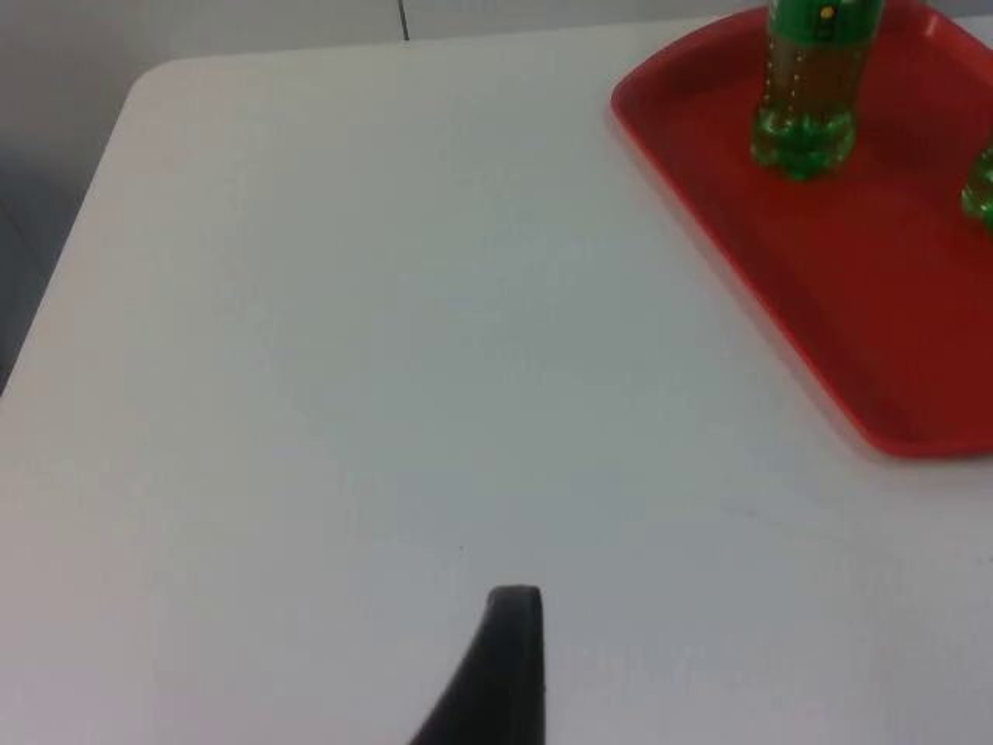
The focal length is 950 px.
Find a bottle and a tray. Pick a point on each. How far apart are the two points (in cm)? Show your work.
Bottle: pixel (806, 93), depth ≈ 55.6 cm
Tray: pixel (869, 340), depth ≈ 51.0 cm
Difference across the image ≈ 14.7 cm
Depth difference = 55.6 − 51.0 = 4.6 cm
Total distance = √(difference across the image² + depth difference²) = √(14.7² + 4.6²) = 15.4 cm
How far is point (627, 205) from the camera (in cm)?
59.8
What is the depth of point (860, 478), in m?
0.46
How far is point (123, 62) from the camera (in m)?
0.75
